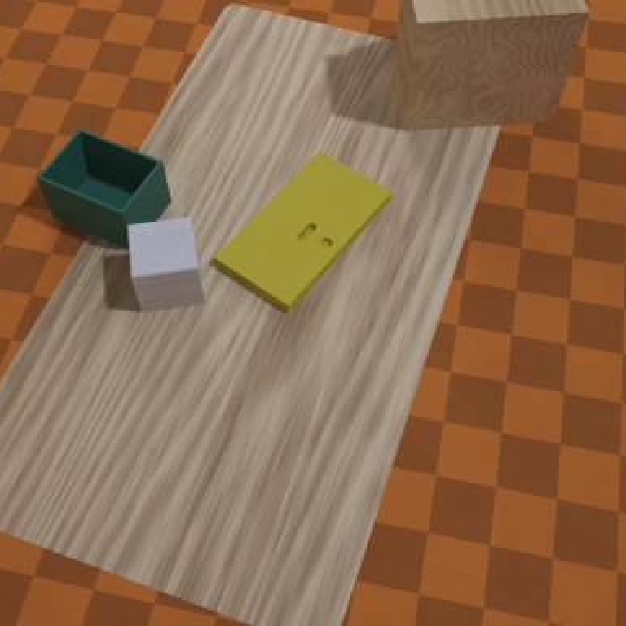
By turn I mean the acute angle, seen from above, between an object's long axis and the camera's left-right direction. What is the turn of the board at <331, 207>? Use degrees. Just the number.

53

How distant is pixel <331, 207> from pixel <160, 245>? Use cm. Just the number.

13.4

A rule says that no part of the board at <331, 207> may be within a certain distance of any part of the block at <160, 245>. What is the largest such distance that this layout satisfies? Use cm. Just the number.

1.0

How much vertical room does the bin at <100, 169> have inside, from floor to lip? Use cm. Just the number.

4.2

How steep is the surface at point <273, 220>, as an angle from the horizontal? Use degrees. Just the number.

0

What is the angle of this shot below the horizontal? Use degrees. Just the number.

58

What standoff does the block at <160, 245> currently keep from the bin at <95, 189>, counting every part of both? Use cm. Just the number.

0.9

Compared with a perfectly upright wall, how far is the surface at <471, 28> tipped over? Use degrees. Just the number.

1

